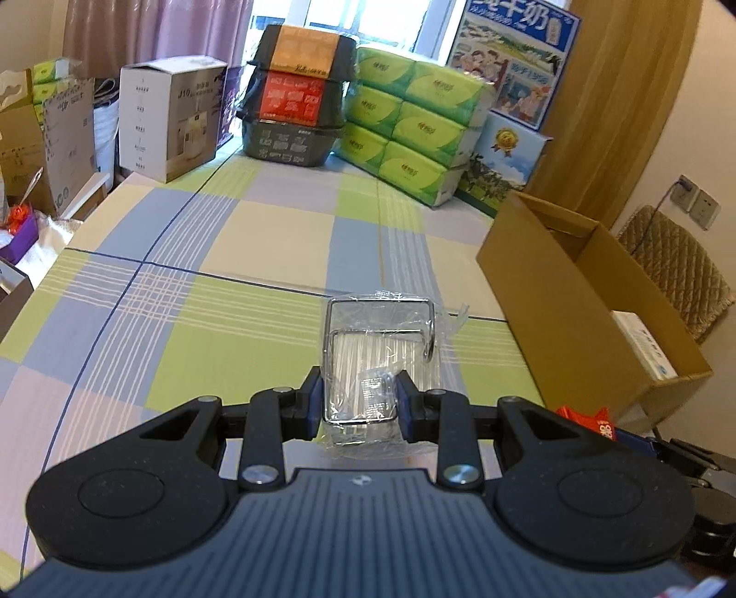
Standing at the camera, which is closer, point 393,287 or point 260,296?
point 260,296

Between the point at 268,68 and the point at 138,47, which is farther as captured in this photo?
the point at 138,47

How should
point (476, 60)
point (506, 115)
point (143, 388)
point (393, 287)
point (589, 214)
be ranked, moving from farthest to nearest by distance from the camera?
1. point (589, 214)
2. point (506, 115)
3. point (476, 60)
4. point (393, 287)
5. point (143, 388)

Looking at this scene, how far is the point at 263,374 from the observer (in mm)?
284

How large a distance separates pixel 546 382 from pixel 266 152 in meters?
0.577

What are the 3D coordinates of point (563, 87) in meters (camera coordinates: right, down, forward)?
(0.477, -0.487, 0.604)

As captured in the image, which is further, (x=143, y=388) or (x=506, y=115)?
(x=506, y=115)

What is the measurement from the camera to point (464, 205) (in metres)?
0.670

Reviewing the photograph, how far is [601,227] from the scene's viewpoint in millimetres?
479

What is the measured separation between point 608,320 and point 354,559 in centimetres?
31.9

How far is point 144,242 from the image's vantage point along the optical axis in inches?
14.08

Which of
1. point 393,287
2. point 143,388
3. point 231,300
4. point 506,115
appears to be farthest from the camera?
point 506,115

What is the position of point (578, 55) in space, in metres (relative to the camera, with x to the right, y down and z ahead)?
(0.512, -0.561, 0.541)

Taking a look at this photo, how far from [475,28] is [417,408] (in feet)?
2.267

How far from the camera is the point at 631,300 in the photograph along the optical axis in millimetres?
411

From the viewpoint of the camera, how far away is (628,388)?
0.738 ft

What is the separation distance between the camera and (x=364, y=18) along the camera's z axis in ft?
5.560

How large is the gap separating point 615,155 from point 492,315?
75.6cm

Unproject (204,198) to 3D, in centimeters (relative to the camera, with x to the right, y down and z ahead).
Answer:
(-23.3, -13.9, 45.6)

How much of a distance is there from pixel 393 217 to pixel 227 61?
119.9cm

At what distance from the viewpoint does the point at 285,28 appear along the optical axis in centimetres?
43.8

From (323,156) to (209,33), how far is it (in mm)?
1080

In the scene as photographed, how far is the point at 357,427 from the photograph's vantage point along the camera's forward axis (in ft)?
0.469
